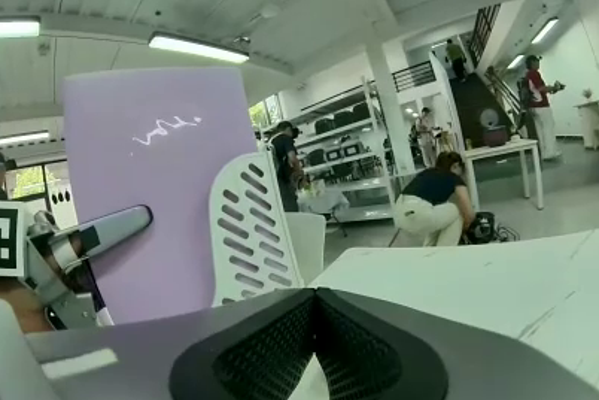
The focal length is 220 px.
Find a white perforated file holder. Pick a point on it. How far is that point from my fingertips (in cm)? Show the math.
Where the fingertips would meet: at (301, 285), depth ≈ 10.7 cm
White perforated file holder: at (254, 238), depth ≈ 28.4 cm
Ahead = object depth - fingertip depth = 28.4 - 10.7 = 17.7 cm
Right of the fingertips ≈ -7.3 cm
Down from the fingertips ≈ 2.3 cm
Total distance = sqrt(ahead^2 + right^2 + down^2) = sqrt(17.7^2 + (-7.3)^2 + 2.3^2) = 19.3 cm
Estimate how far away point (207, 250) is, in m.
0.26
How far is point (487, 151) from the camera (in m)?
2.09
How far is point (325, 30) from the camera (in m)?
2.88
